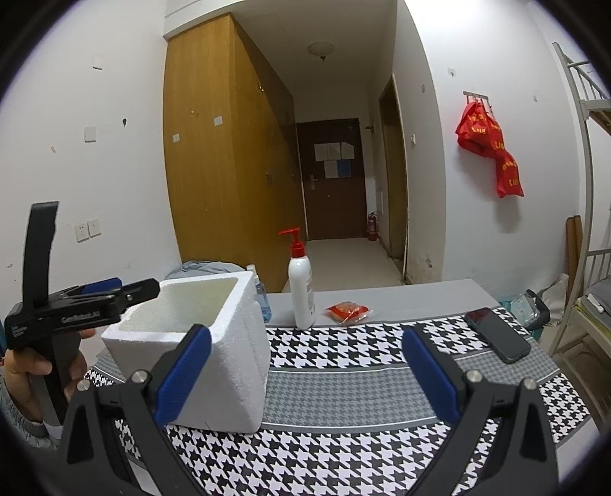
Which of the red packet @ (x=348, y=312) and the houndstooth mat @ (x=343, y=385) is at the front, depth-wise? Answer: houndstooth mat
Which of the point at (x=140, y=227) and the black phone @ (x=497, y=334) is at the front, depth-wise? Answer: black phone @ (x=497, y=334)
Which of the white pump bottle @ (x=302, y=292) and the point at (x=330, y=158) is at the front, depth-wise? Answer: white pump bottle @ (x=302, y=292)
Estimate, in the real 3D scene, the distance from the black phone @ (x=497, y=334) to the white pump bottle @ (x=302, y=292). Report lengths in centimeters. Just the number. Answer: 39.8
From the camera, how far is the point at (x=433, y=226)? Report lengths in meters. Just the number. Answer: 1.415
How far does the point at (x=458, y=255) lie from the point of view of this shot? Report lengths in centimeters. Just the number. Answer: 125.4
